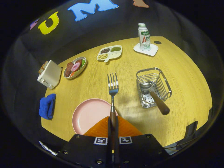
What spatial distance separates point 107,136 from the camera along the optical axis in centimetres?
7.3

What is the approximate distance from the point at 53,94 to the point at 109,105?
1.382 ft

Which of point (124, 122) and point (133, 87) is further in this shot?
point (133, 87)

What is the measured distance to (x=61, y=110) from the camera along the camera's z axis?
333 mm

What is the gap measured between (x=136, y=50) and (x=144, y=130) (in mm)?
448

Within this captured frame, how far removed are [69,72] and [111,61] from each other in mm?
298

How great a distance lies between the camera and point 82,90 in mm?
358

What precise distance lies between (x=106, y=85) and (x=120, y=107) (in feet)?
0.403

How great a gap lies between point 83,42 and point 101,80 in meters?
0.512

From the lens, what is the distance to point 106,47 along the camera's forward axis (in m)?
0.506

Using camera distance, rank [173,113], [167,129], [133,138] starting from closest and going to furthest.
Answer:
[133,138], [167,129], [173,113]

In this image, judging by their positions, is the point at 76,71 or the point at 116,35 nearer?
the point at 76,71

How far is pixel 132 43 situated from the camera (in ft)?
1.555

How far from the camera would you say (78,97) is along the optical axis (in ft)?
1.118

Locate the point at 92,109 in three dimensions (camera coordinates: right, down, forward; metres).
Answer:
(-0.076, 0.111, 0.271)

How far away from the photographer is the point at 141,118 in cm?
20.4

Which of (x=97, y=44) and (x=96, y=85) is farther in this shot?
(x=97, y=44)

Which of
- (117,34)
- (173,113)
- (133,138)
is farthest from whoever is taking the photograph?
(117,34)

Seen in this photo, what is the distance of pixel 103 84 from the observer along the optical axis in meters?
0.333

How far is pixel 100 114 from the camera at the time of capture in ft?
0.821

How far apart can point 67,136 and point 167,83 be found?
453mm

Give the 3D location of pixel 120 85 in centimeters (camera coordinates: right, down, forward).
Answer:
(3.3, 0.5, 30.4)

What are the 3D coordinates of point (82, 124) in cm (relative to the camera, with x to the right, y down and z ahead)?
(-11.9, 18.2, 24.6)
